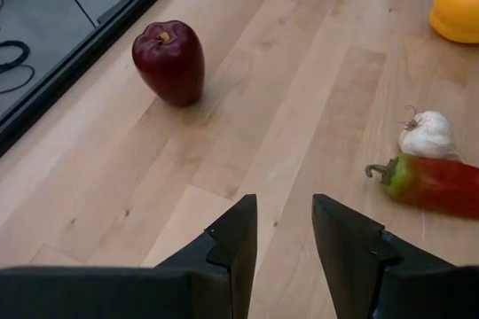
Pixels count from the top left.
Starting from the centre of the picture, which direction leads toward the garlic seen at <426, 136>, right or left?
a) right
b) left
a)

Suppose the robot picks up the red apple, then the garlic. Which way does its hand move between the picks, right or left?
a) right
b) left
a)

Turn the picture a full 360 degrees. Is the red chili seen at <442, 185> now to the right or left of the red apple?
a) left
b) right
b)

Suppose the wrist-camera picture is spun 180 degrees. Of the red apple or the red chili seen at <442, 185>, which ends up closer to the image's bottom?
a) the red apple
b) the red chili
a)

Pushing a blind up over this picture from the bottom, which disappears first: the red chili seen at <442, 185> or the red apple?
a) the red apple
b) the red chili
b)

